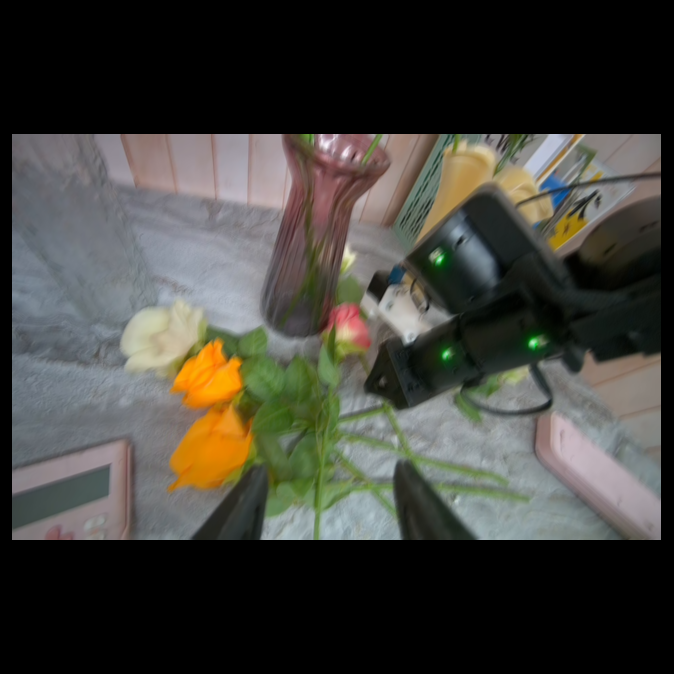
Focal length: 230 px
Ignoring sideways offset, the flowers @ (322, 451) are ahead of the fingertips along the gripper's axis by 8.8 centimeters.
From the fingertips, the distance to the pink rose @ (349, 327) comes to 21.0 centimeters.
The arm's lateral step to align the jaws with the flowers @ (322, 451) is 0.8 centimeters left.
